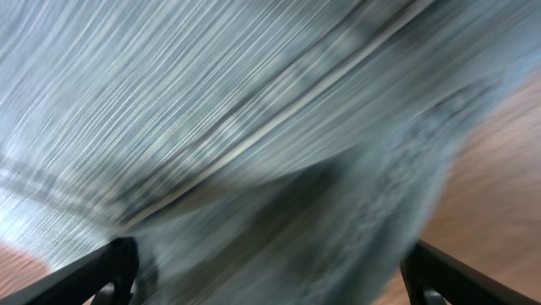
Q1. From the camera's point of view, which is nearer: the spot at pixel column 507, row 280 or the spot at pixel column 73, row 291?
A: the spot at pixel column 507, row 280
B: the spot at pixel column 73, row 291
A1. B

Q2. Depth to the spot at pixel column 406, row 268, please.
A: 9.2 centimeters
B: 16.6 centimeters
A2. A

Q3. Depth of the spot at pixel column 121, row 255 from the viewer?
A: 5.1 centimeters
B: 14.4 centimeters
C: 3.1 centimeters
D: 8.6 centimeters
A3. D

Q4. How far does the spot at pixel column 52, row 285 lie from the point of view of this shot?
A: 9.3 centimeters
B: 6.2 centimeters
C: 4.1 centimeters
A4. B

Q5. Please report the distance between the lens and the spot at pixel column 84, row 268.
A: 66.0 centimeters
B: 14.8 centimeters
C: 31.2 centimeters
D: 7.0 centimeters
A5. D

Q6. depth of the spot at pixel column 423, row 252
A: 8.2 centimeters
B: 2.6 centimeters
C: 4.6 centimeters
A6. A

